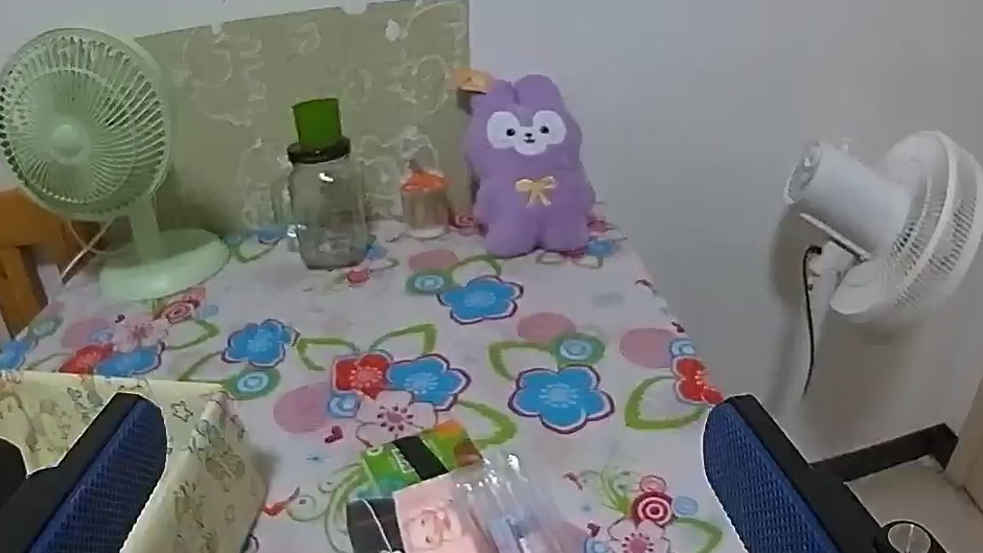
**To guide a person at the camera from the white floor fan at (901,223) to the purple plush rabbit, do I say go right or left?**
left

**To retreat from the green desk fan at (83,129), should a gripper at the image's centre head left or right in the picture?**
right

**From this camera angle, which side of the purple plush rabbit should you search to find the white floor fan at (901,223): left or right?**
right

